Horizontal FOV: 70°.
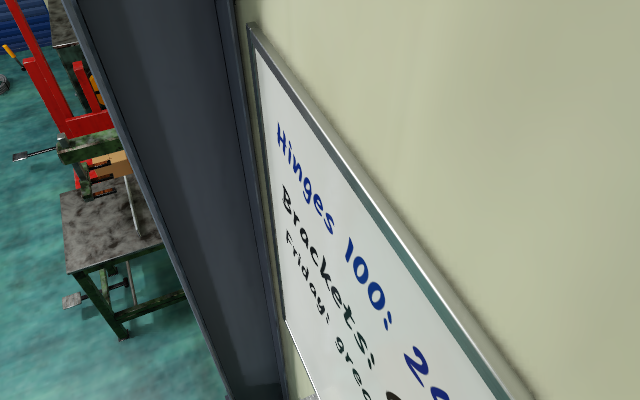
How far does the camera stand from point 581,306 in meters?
0.244

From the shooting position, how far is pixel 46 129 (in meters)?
3.880

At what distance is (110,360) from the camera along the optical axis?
2.524m

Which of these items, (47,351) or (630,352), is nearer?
(630,352)

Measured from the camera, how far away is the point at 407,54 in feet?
1.067

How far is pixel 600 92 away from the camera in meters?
0.196

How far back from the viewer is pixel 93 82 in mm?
3564

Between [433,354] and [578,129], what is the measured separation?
0.271 metres

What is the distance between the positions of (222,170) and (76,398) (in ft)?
6.531

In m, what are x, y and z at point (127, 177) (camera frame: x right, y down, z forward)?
(-1.048, -0.123, 2.473)

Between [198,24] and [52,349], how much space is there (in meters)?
2.451

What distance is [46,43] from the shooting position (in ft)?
15.690

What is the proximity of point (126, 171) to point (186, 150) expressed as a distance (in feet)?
7.845

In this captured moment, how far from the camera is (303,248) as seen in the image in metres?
0.797

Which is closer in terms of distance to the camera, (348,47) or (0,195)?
(348,47)

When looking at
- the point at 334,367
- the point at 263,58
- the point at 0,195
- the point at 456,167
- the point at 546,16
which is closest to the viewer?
the point at 546,16

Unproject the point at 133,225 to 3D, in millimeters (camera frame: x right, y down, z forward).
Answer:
(-923, 126, 2247)

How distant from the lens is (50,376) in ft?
8.085

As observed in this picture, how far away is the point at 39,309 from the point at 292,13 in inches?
114.29

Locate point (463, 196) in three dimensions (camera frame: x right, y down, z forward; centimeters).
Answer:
(10.0, -0.2, 31.5)

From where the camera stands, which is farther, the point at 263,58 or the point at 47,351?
the point at 47,351

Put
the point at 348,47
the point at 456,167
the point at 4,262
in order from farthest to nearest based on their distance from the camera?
1. the point at 4,262
2. the point at 348,47
3. the point at 456,167

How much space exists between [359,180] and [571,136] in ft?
0.806
